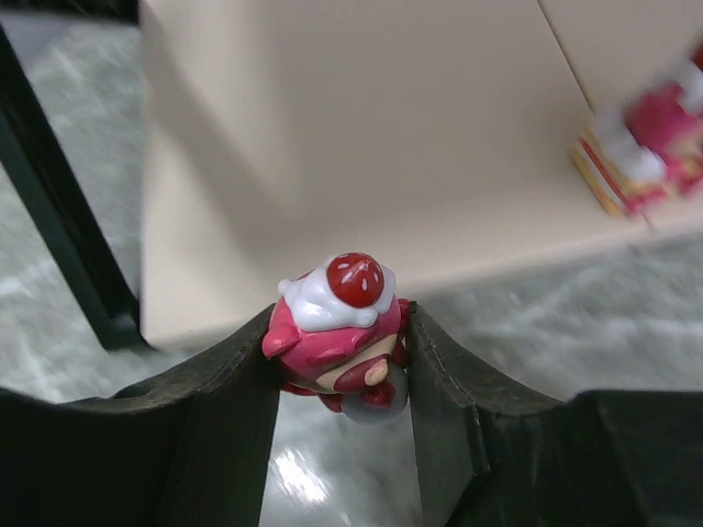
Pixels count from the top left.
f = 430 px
[INFO] nearest to cam (pixel column 210, row 501|pixel column 249, row 441): Pixel column 210, row 501
[INFO] distance from camera to pixel column 110, row 243: 0.24 m
[INFO] pixel column 201, row 385 → pixel column 210, row 501 length: 0.02 m
